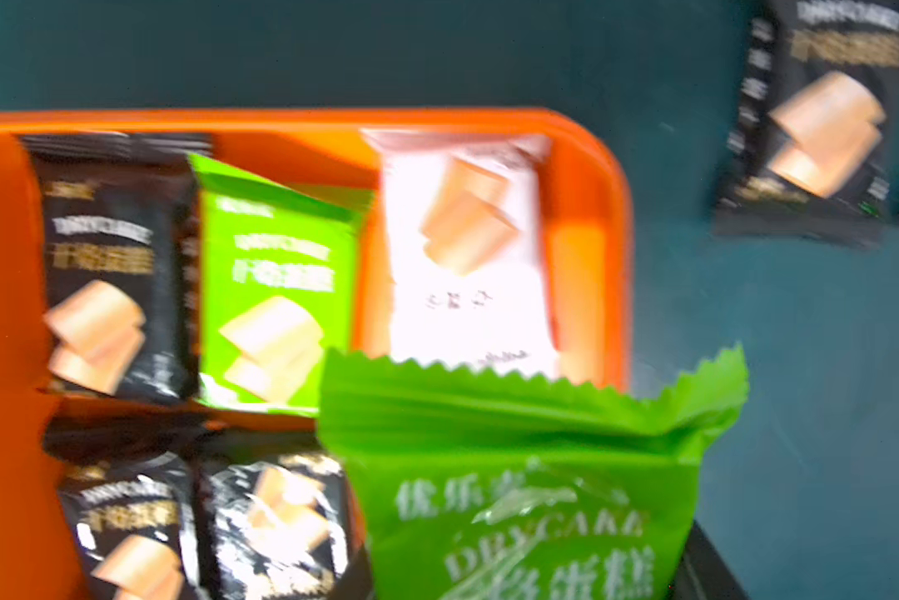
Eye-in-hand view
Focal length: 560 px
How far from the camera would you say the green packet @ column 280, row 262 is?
Its depth is about 171 mm.
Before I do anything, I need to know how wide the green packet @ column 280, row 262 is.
About 47 mm, judging by the image.
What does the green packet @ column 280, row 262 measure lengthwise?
It's 69 mm long.
